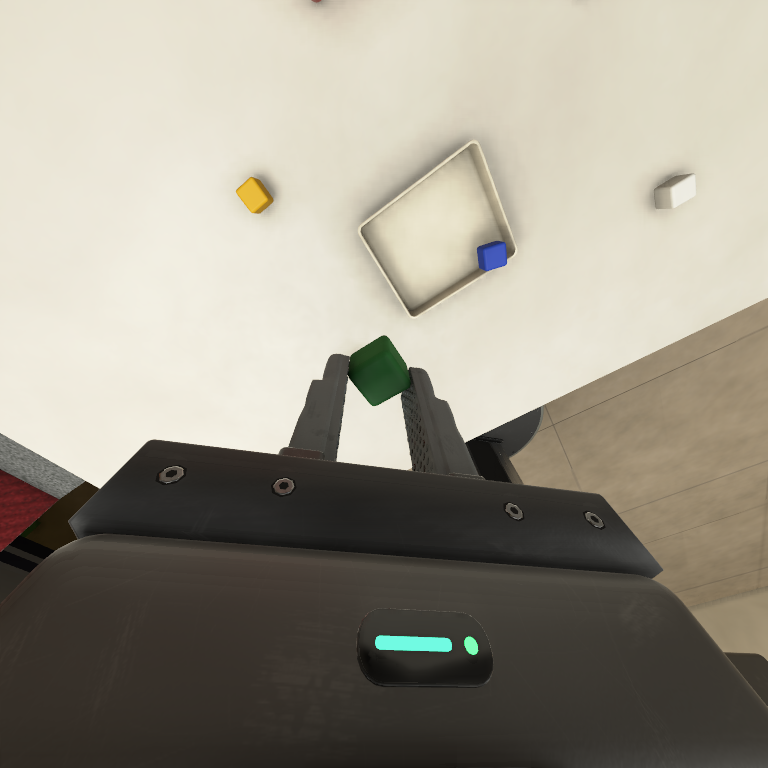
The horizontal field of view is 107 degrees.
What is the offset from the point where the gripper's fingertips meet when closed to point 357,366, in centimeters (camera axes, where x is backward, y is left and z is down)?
(2.0, 0.8, -0.4)

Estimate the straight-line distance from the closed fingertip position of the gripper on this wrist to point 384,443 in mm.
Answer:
351

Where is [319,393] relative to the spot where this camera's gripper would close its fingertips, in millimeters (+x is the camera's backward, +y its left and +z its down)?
(44, 21, 7)

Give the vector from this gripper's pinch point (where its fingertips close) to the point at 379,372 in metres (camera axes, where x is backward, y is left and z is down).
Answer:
(0.021, -0.002, -0.002)

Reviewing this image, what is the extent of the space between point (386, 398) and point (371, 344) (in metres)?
0.029

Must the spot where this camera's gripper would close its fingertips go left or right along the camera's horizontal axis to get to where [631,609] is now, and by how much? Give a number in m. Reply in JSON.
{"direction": "right", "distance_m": 0.047}

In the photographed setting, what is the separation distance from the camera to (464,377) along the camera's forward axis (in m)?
0.427

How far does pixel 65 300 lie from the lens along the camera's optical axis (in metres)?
0.349

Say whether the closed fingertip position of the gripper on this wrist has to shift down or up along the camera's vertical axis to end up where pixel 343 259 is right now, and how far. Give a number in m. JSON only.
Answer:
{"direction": "up", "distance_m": 0.145}

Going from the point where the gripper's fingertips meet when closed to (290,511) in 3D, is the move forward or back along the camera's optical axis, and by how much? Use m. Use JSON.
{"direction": "back", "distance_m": 0.100}

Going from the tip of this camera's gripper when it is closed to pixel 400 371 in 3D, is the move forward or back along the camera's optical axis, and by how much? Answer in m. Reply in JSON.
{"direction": "back", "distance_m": 0.020}

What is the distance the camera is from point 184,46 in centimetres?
24.7

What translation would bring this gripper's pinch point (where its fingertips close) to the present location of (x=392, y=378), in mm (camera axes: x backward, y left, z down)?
(19, -8, 1)

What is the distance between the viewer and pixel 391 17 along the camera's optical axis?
0.798 feet

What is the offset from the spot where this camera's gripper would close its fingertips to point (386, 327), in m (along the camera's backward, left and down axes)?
(-0.230, -0.007, -0.073)

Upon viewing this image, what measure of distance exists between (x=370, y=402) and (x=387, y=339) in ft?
0.107

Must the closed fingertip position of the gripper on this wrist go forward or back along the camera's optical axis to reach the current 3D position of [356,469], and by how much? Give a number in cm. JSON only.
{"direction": "back", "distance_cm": 8.8}

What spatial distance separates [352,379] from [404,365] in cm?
2.9

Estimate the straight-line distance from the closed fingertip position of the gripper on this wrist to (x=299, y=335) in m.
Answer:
0.263

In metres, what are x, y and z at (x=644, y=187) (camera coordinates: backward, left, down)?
(-0.313, -0.289, -0.218)
